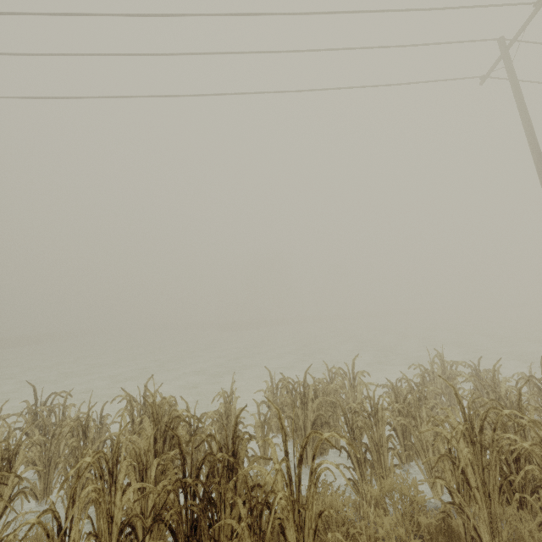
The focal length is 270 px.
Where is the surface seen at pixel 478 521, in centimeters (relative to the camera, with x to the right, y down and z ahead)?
(226, 272, 295)

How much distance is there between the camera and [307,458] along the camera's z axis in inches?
213

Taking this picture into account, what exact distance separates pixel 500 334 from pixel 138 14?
32696 millimetres

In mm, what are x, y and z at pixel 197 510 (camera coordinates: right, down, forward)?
(-695, 2269, 2570)

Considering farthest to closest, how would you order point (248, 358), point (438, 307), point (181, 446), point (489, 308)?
point (438, 307)
point (489, 308)
point (248, 358)
point (181, 446)

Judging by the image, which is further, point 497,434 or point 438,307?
point 438,307

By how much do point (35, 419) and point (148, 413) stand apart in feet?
10.7

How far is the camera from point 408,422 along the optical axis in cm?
482

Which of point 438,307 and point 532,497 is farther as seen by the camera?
point 438,307

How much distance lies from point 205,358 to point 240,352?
3522 millimetres

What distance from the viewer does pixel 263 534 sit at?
8.80 feet

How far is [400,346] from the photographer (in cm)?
2228

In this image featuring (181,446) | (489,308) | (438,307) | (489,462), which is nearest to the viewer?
(181,446)

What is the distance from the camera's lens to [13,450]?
3.55 m

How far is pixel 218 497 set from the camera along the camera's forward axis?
2697 mm

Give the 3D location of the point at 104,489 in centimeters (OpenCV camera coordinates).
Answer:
(-157, 207, 256)

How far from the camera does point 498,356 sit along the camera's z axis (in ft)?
50.5

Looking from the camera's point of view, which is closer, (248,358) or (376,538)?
(376,538)

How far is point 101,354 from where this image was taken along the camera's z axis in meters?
30.6

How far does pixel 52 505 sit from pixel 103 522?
476 millimetres
